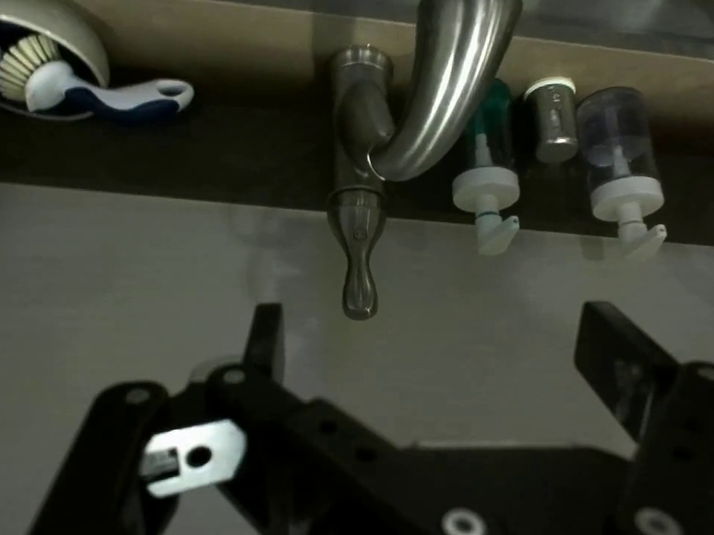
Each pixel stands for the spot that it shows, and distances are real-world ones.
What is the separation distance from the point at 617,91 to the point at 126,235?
498mm

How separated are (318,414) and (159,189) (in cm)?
49.5

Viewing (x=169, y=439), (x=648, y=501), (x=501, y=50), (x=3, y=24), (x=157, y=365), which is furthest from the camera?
(x=157, y=365)

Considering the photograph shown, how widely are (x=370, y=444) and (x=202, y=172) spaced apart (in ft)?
1.66

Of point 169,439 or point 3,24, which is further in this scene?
point 3,24

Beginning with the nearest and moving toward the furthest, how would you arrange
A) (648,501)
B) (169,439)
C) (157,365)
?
(648,501) < (169,439) < (157,365)

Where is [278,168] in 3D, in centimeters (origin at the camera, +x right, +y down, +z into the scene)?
(-8.2, -10.3, 56.3)

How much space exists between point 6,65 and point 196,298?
10.10 inches

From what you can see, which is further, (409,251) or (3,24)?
(409,251)

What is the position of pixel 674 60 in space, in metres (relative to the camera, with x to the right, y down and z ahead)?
(0.284, -0.187, 0.506)

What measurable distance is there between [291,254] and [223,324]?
9.7 centimetres

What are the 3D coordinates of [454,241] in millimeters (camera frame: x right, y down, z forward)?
(102, -28, 583)

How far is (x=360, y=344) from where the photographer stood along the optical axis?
54.4 cm

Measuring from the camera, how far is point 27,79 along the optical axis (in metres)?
0.45

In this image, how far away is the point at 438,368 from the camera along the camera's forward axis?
0.55 meters

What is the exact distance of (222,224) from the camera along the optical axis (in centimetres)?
54.9

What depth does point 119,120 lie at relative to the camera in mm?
510

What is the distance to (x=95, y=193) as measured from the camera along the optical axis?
53.3 cm

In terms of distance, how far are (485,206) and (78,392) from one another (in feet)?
1.33

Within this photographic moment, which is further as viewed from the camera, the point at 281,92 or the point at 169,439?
the point at 281,92

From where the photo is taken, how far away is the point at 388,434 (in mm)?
524

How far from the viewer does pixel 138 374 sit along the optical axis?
50.2 centimetres

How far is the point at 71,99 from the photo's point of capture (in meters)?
0.48
